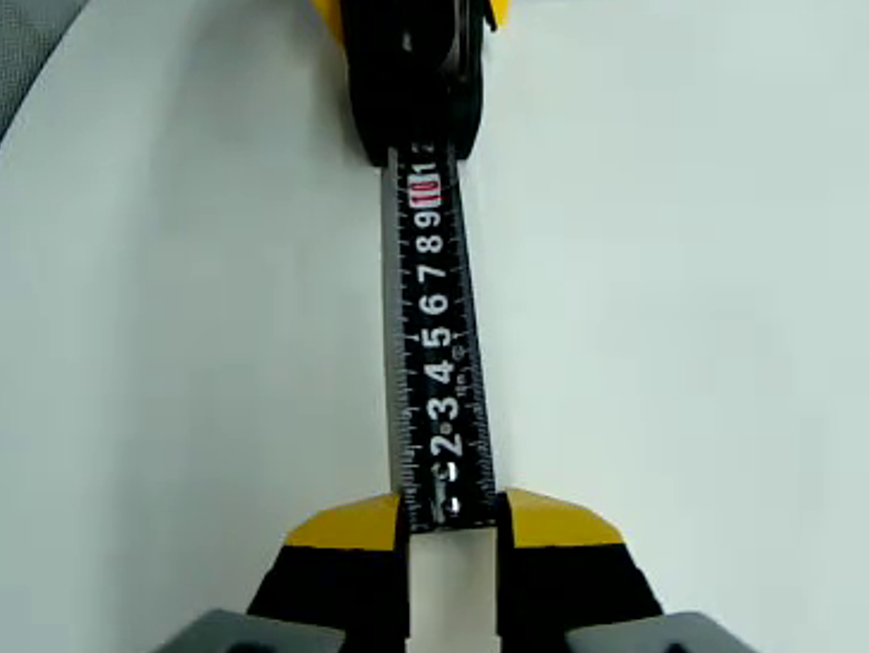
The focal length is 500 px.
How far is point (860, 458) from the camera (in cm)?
12.6
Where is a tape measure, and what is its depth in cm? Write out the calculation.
Pixel: (436, 399)
Endpoints: (388, 342), (475, 331)
Span in pixels = sqrt((475 - 388)^2 + (342 - 331)^2) = 88 px
Real span: about 2.3 cm
Depth = focal length * real span / span in pixels = 500 * 2.3 / 88 = 13.1 cm
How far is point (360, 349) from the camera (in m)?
0.146
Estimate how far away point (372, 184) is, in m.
0.175
